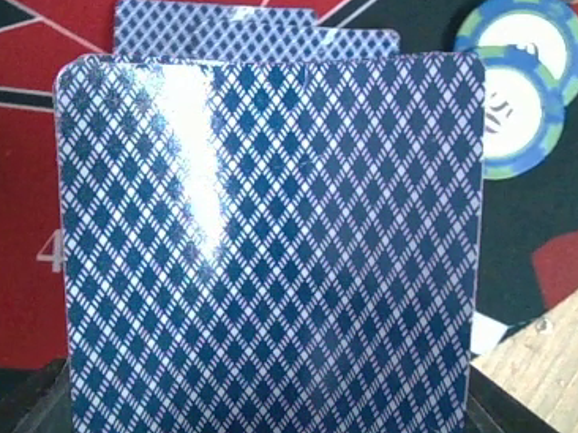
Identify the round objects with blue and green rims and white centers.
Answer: They are gaming chips, like those used for poker.
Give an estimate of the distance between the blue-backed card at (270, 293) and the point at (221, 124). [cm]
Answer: 2.0cm
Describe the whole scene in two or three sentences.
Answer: A playing card with a blue and white crosshatched back fills most of the view, with similar cards partly visible behind it. They are over a red and black surface with white lines, and round chips in blue, green and white sit at the upper right. A bit of pale wood-like surface shows in the lower right corner.
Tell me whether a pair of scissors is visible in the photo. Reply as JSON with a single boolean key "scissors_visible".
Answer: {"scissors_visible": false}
